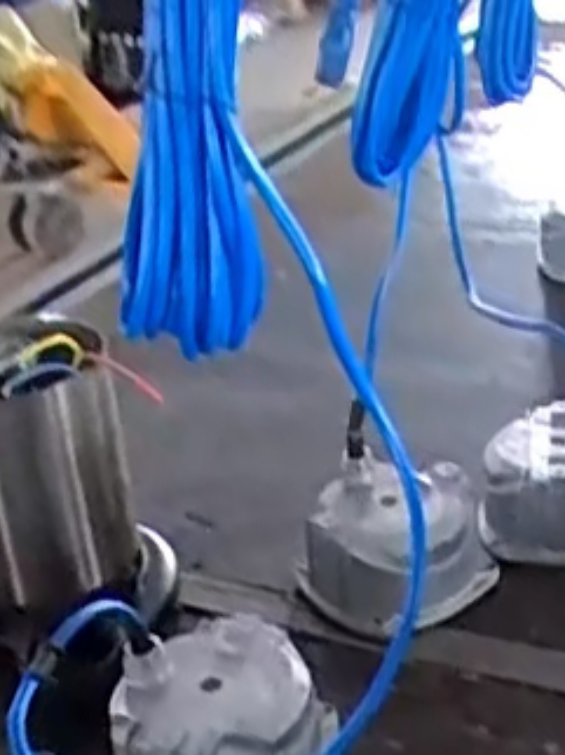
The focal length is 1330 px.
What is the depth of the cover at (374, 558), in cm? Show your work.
Endpoints: (296, 569), (500, 569)
True size ≈ 14.7 cm
Apparent size = 500 − 296 = 204 px
Depth = focal length × true size / apparent size = 1330 × 14.7 / 204 = 95.8 cm
